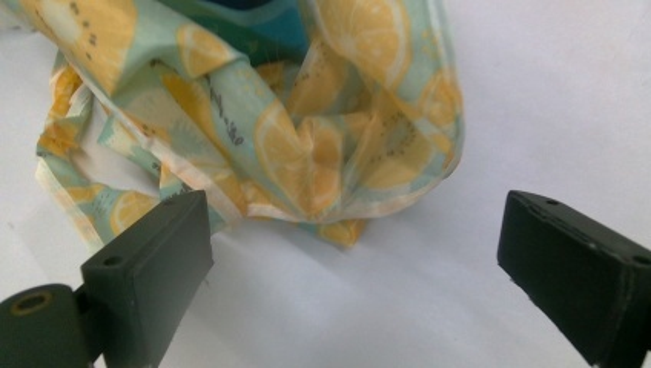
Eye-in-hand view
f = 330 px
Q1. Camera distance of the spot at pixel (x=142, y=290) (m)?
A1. 0.061

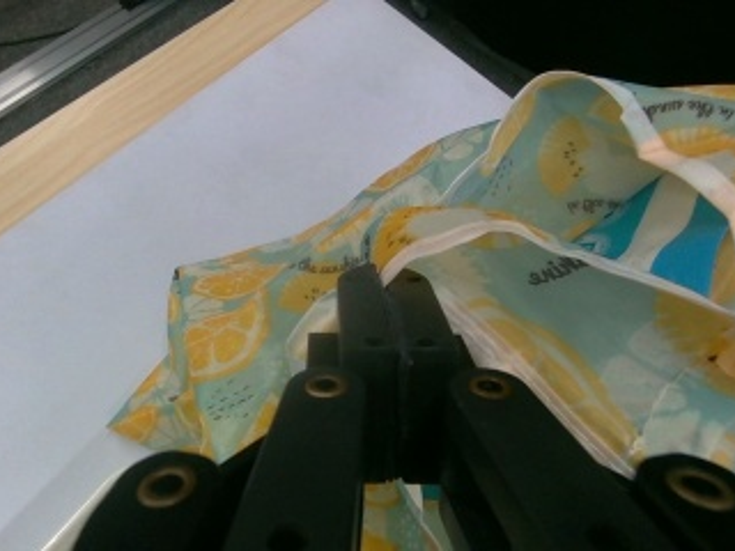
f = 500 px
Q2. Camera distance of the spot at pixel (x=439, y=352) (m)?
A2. 0.080

